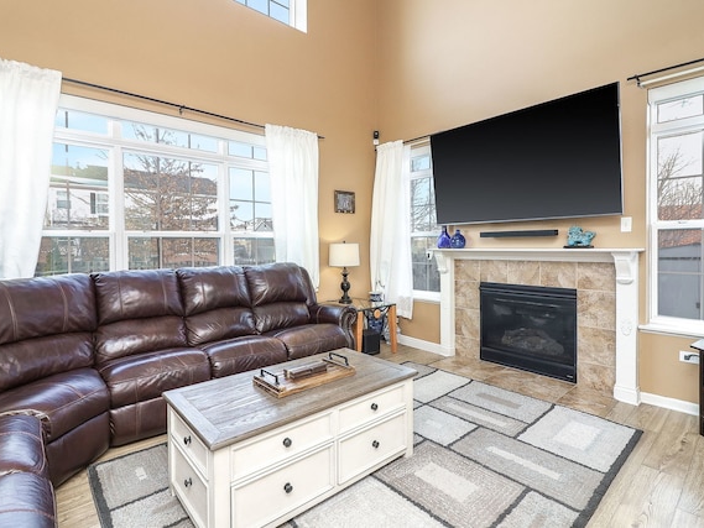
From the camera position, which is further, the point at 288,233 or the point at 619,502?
the point at 288,233

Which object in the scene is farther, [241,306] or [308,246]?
[308,246]

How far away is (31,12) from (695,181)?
4953mm

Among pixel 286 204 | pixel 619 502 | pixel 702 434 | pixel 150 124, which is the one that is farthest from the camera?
pixel 286 204

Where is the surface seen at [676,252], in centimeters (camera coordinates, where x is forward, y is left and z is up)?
(277, -243, 8)

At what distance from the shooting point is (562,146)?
3113 millimetres

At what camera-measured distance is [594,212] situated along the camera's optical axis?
2977 millimetres

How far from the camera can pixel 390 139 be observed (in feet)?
15.6

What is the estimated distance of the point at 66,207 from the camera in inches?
121

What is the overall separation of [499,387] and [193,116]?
364 centimetres

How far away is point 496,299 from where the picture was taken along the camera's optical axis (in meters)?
3.84

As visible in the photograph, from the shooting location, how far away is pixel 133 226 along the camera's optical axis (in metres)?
3.34

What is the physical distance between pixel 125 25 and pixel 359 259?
10.0 ft

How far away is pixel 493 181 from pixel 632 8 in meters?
1.59

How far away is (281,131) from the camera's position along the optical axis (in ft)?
13.1

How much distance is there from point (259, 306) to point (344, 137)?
235 cm

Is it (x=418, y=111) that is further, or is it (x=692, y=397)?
(x=418, y=111)

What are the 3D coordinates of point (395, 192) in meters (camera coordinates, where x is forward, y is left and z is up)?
(4.51, -0.52, 0.85)

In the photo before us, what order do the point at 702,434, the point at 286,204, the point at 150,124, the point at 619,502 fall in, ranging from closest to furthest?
the point at 619,502, the point at 702,434, the point at 150,124, the point at 286,204

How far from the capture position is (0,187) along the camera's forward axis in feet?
8.77

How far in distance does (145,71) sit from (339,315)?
2669 millimetres

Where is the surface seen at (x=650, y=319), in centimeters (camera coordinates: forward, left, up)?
(287, -231, -43)

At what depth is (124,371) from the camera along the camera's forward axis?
93.2 inches
